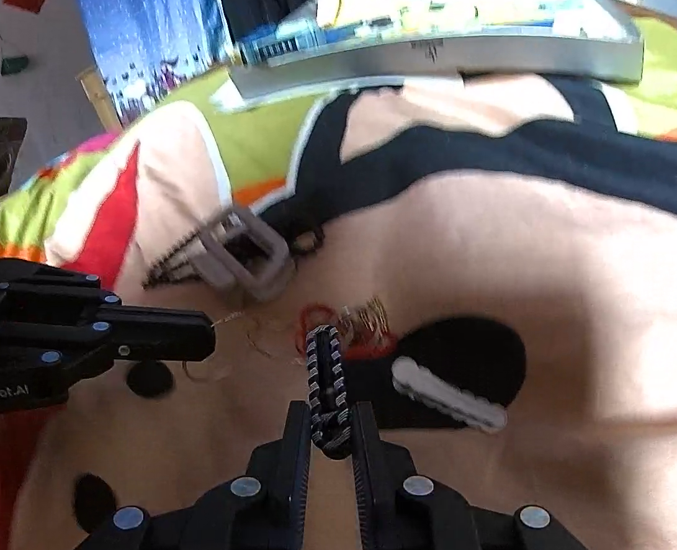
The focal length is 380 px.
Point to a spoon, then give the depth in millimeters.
No spoon in view, so I can't say.

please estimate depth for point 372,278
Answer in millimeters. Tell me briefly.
214 mm, roughly.

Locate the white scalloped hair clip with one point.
450,396

